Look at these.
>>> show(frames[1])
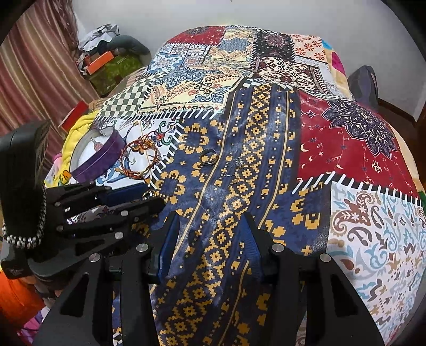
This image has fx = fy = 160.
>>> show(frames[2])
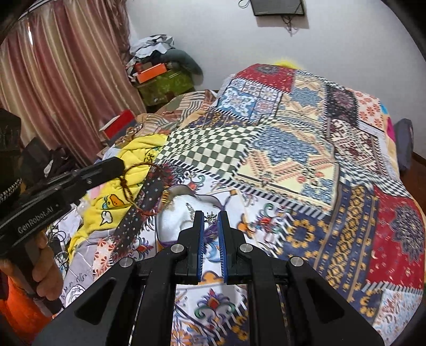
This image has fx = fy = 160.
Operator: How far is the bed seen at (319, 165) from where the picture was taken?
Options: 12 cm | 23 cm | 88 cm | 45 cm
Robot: 23 cm
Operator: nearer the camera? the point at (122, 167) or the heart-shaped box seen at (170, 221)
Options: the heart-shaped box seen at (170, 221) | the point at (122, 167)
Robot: the point at (122, 167)
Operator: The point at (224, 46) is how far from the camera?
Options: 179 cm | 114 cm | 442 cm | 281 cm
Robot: 114 cm
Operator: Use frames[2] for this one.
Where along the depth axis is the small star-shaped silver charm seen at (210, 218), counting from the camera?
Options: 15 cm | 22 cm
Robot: 22 cm
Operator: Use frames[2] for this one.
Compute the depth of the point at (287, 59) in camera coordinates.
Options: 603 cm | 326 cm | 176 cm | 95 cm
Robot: 95 cm
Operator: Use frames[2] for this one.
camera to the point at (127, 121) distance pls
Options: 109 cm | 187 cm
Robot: 109 cm
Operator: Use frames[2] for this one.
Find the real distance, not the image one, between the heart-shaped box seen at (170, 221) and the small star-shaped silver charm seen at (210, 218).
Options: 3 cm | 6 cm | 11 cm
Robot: 6 cm
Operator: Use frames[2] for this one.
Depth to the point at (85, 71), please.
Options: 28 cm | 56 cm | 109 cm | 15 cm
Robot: 109 cm
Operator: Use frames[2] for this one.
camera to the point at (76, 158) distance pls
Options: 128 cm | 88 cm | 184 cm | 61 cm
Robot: 128 cm
